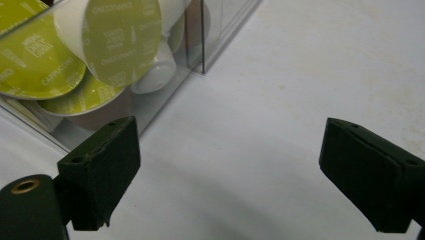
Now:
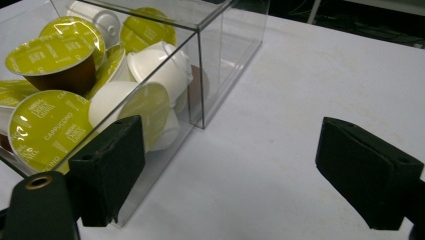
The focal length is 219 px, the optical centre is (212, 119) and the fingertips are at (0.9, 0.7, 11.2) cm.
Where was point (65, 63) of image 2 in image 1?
out of view
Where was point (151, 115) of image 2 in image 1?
[138, 29]
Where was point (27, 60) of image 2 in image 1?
out of view
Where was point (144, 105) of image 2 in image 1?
[127, 8]
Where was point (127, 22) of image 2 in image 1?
out of view
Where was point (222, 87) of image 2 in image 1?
[224, 31]
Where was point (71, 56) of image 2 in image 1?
out of view
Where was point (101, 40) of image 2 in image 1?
out of view
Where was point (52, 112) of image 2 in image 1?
[1, 11]
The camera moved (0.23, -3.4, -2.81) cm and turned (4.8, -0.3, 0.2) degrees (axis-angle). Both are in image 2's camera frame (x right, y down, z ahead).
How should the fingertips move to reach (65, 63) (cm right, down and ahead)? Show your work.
Same point in image 1: out of view, so can't triangulate
Depth by eye ≈ 13.4 cm
Right of the camera = (x - centre x) · depth / focal length = (65 - 212) · 13.4 / 219 = -9.0 cm
Down from the camera = (y - centre y) · depth / focal length = (63 - 119) · 13.4 / 219 = -3.4 cm
From the fingertips = (right, down, depth) - fingertips = (-9.0, -3.4, 13.4) - (0.9, 0.7, 11.2) = (-9.9, -4.1, 2.2) cm
Between the fingers? no
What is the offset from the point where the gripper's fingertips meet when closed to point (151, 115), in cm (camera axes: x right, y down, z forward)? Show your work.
Same point in image 1: (138, 29)
Lens distortion: small
Corrected for the turn = (138, 29) rotated by (-4.8, 0.3, -0.2) degrees = (141, 50)
Disparity in y = 50 - 115 = -65 px
Pixels from centre = 50 - 119 = -69 px
Depth = (focal length · move down - pixels from centre · move ahead) / disparity = (219 · (-3.4) - (-69) · (-2.81)) / (-65) = (-744.6 - 193.89) / (-65) = -938.49 / (-65) = 14.4 cm
Right of the camera = (x - centre x) · depth / focal length = (151 - 212) · 14.4 / 219 = -4.0 cm
Down from the camera = (y - centre y) · depth / focal length = (115 - 119) · 14.4 / 219 = -0.3 cm
From the fingertips = (right, down, depth) - fingertips = (-4.0, -0.3, 14.4) - (0.9, 0.7, 11.2) = (-4.9, -1.0, 3.2) cm
Between the fingers? no
